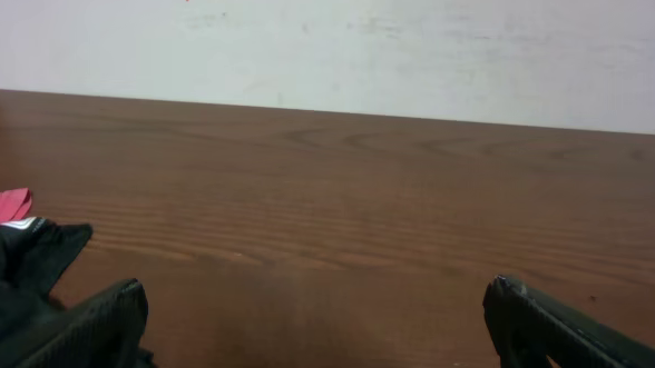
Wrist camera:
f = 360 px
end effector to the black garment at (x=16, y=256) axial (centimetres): 16.2
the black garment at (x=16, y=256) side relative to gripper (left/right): left
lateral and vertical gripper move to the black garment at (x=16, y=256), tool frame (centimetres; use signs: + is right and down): (-24.8, 12.3)
